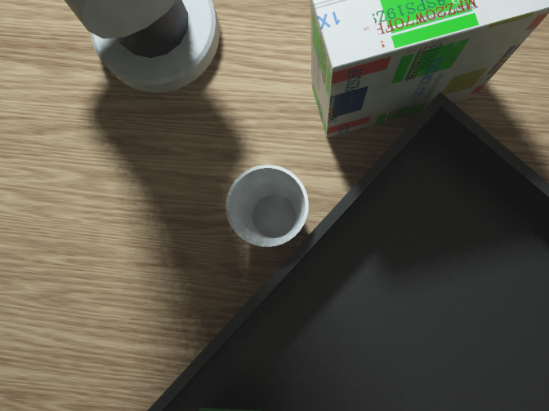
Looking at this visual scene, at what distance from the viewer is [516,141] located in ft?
2.033

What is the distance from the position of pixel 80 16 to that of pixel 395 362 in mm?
435

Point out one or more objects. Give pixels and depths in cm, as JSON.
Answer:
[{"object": "box", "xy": [408, 54], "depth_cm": 43.5}, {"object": "cup", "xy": [267, 205], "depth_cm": 62.5}]

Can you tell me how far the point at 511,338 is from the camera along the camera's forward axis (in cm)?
59.3

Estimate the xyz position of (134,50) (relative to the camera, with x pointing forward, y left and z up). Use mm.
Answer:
(607, 145, 161)

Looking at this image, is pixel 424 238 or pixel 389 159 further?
pixel 424 238

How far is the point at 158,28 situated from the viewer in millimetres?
566

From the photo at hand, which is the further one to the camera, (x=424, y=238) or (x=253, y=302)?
(x=424, y=238)

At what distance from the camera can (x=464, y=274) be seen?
0.604 meters

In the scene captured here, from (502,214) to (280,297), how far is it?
24.7cm

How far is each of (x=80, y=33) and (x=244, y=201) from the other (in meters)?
0.283

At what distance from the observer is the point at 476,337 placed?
1.953 ft

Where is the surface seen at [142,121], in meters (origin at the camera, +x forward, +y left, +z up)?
(0.650, 0.146, 0.093)

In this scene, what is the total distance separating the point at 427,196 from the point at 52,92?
42.9 cm

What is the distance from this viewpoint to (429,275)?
0.606 meters

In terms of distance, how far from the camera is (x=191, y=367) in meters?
0.540

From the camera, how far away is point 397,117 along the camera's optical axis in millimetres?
628
